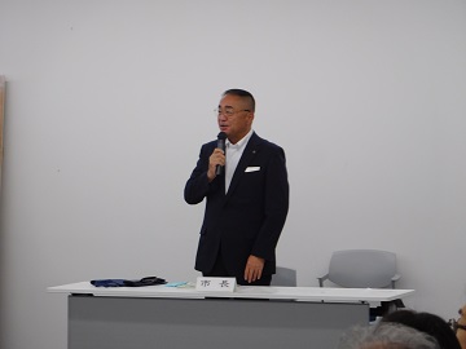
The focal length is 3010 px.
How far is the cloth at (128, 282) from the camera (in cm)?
1586.1
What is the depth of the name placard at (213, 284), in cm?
1548.1
